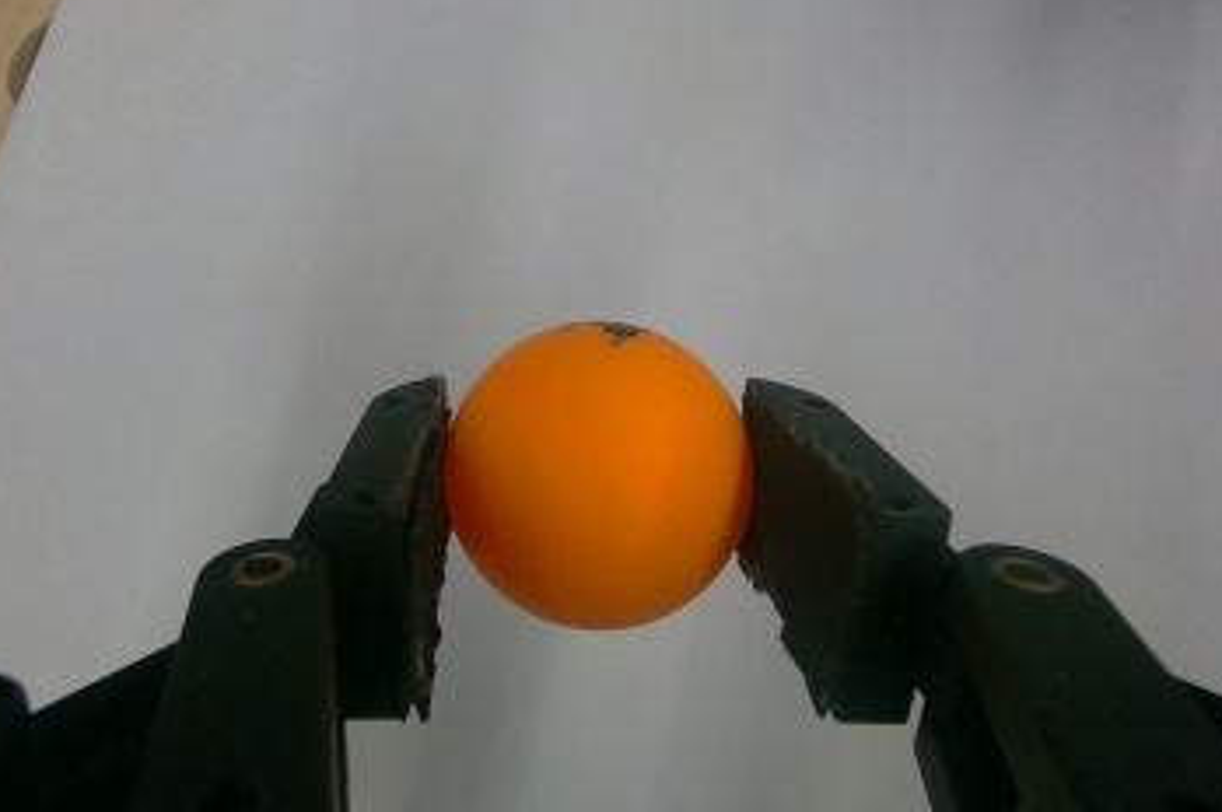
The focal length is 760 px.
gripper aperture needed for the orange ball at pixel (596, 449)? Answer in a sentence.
The width of the orange ball at pixel (596, 449) is 3.4 cm.
